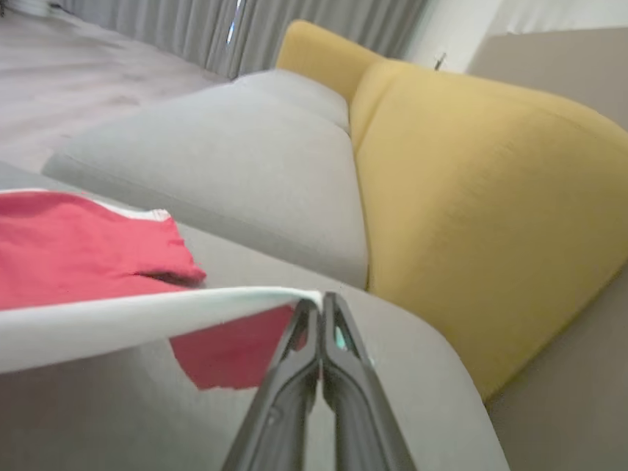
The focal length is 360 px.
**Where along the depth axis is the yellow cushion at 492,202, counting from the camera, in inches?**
19.8

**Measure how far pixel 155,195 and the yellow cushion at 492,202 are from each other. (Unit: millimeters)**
497

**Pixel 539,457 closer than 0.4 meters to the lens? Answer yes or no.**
No

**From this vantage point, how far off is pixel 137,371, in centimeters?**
24.1

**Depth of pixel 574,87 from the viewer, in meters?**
0.879

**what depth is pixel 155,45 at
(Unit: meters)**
3.403

